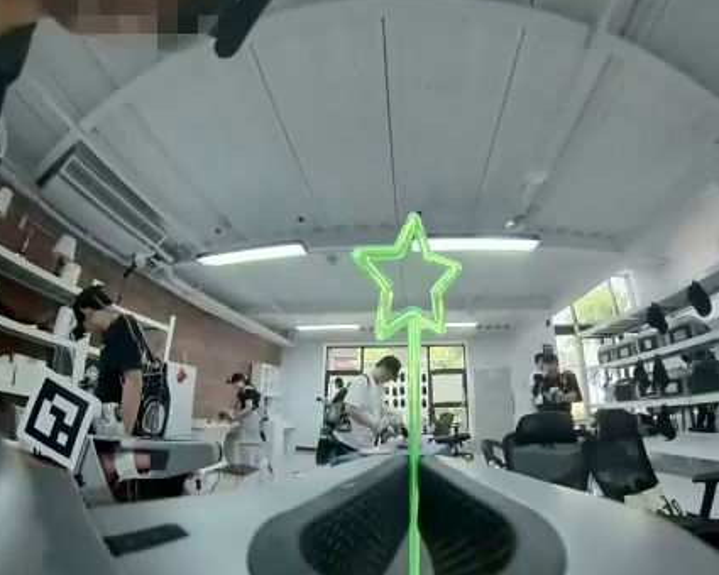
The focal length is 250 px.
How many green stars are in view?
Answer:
Just one
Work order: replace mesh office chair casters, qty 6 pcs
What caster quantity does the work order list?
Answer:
6 pcs
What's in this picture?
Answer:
A wide-angle view of a bright workshop with people working at tables, shelves and office chairs around, and a green star-topped stick held upright in the gripper.
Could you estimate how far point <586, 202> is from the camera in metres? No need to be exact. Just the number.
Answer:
1.8
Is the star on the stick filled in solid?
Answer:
No, it's only an outline
